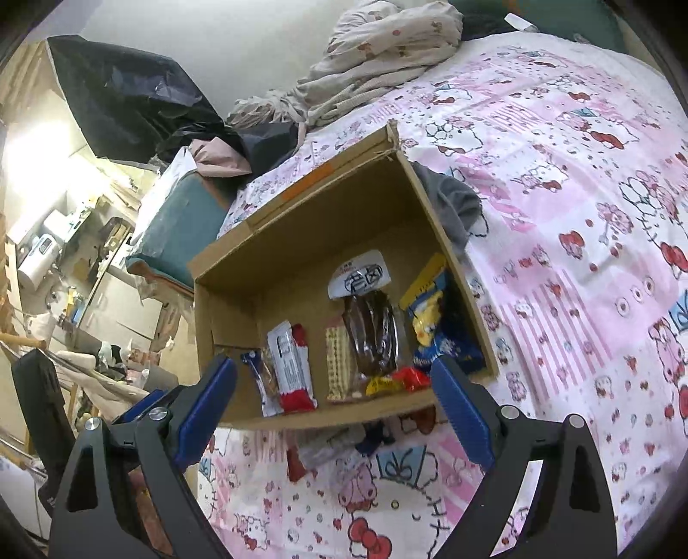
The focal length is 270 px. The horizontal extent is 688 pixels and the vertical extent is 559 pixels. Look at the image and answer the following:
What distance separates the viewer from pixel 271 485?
24.9 cm

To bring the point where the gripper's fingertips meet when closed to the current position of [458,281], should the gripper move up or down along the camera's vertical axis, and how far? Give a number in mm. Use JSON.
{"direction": "up", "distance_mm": 39}

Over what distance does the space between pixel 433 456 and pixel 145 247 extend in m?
0.66

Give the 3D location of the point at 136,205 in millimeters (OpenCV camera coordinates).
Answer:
(-2273, -935, 2342)

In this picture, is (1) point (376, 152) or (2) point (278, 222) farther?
(1) point (376, 152)

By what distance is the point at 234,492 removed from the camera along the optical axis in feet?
0.88

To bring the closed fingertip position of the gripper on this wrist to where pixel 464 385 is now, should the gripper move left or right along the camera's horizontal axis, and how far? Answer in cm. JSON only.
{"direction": "right", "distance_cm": 4.6}

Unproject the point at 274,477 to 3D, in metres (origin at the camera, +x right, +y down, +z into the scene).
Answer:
(-0.070, 0.232, 0.254)

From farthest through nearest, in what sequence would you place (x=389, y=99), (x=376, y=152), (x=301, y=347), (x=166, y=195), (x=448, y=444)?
(x=166, y=195) > (x=389, y=99) > (x=376, y=152) > (x=301, y=347) > (x=448, y=444)

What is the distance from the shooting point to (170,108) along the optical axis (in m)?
0.75

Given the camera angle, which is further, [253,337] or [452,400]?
[253,337]

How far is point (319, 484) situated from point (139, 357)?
2303mm

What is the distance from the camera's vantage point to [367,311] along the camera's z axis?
26.0 cm

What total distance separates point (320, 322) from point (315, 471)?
174 mm

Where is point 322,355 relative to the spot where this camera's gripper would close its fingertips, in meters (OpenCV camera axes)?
(-0.013, 0.041, 0.163)

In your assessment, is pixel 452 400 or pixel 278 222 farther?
pixel 278 222

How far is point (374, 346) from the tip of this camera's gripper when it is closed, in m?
0.12

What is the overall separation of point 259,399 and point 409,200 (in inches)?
11.55

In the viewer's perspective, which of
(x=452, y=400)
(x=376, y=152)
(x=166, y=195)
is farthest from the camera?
(x=166, y=195)

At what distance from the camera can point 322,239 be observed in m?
0.28

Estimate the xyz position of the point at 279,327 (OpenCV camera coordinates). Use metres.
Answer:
(-0.063, 0.049, 0.305)

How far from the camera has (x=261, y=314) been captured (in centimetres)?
36.4

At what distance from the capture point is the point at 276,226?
0.810 ft

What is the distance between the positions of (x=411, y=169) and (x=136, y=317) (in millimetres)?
2809

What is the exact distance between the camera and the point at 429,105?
1.478 ft

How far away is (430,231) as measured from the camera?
0.839 ft

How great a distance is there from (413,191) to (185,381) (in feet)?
5.72
